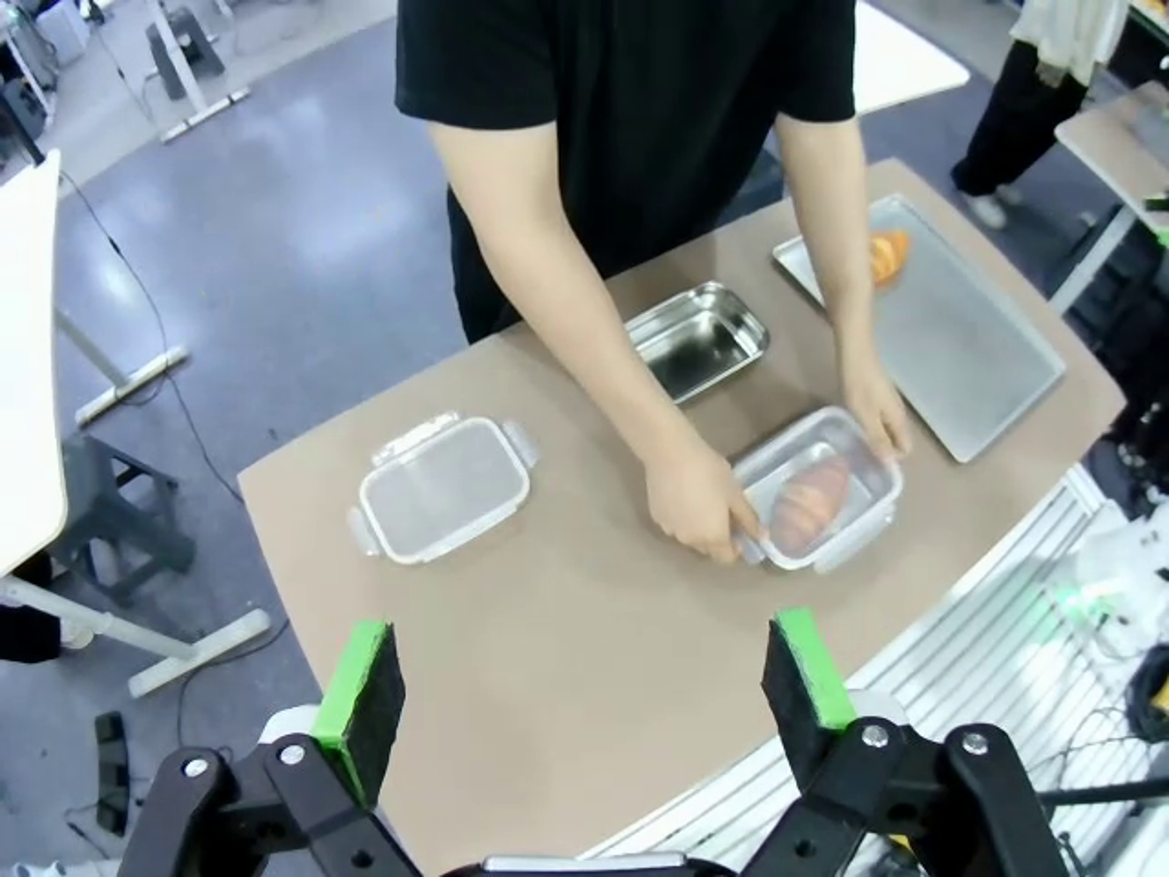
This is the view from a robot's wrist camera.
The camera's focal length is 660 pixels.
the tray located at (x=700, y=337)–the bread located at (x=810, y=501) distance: 11 in
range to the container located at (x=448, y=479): 30 in
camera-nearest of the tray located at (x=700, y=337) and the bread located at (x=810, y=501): the bread
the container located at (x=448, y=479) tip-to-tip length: 9 in
